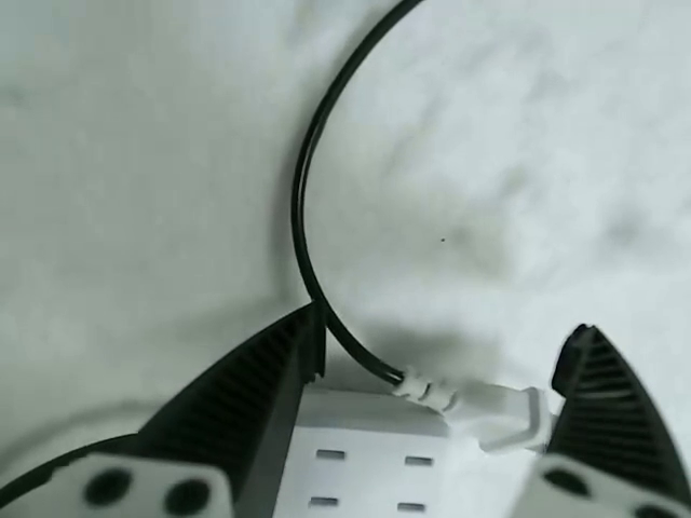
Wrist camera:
Q1. How far does the white outlet block at column 362, row 465 lie from the point of view of this shot?
A1. About 0.121 m.

Q2. What is the depth value of the white plug at column 491, row 410?
A2. About 0.130 m.

Q3. I'm wondering how far the white plug at column 491, row 410 is from the spot at column 587, row 217.
A3. About 0.064 m.

Q4. How far off is the spot at column 222, row 235 from whoever took this picture?
A4. About 0.127 m.

Q5. Which is farther from the spot the photo was taken from, the spot at column 407, row 477 or the spot at column 654, row 346?
A5. The spot at column 654, row 346.

Q6. How far back from the spot at column 121, row 136 is the spot at column 587, row 217 along the optical axis?
A6. About 0.024 m.

